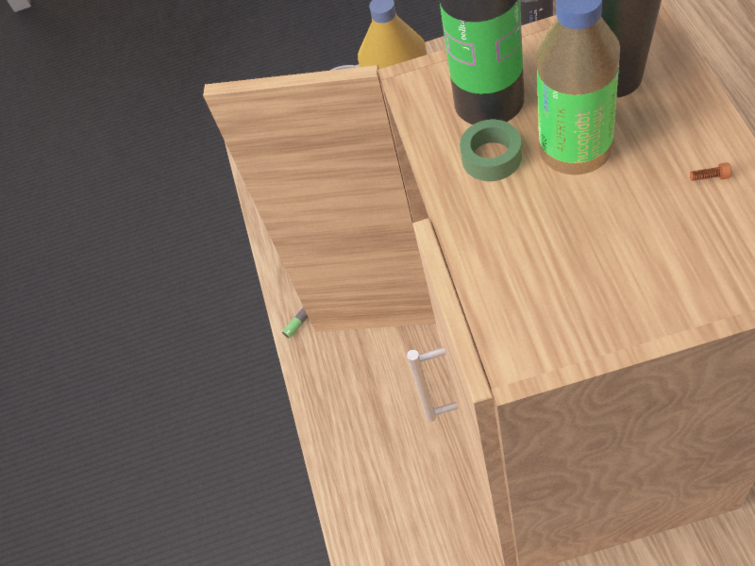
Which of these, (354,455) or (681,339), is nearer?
(681,339)

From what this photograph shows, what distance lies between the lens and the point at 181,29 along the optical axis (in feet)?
9.734

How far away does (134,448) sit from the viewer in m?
2.181

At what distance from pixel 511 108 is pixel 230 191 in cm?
189.6

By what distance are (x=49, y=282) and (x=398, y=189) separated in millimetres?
1813

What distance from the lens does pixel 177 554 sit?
2022 millimetres

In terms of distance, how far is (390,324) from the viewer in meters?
1.198

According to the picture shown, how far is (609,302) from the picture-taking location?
0.649 meters

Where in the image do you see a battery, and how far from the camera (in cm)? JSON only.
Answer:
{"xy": [294, 324], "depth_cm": 121.7}

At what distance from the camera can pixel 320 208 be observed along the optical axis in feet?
3.211

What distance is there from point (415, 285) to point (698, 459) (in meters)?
0.410

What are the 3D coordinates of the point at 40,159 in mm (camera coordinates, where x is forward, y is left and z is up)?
(2758, 1036, 378)

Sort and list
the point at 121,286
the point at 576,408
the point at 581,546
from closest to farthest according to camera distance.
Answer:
the point at 576,408
the point at 581,546
the point at 121,286

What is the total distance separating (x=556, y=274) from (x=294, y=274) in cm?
48.6

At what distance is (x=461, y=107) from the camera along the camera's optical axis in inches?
29.49

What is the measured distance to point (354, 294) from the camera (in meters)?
1.133

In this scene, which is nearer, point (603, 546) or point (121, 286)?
point (603, 546)

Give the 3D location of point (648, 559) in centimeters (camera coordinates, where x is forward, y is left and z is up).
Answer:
(99.4, -30.0, -30.7)
